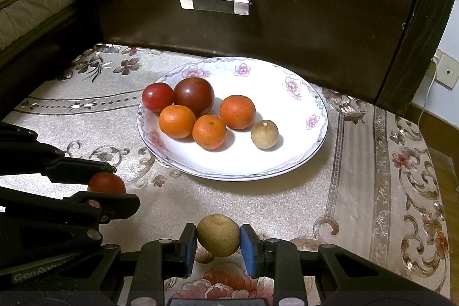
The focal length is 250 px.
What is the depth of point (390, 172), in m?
0.22
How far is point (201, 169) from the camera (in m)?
0.21
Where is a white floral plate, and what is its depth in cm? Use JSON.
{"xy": [283, 97], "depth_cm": 26.9}
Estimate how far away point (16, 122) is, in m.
0.27
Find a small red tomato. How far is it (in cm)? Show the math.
Position in the image: (158, 95)
Opposite edges: (144, 105), (170, 87)
Span in pixels = √((170 - 144)² + (105 - 87)²) = 32 px
True span ≈ 3.0 cm
Depth = focal length · true span / span in pixels = 250 · 3.0 / 32 = 23.4 cm
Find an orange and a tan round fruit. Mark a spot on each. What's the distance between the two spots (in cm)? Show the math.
Orange: pixel (209, 131), depth ≈ 21.7 cm
Tan round fruit: pixel (218, 234), depth ≈ 13.3 cm
Offset in the image plane ≈ 6.8 cm
Depth offset = 21.7 - 13.3 = 8.4 cm
Straight-line distance = √(offset in the image plane² + depth offset²) = √(6.8² + 8.4²) = 10.8 cm
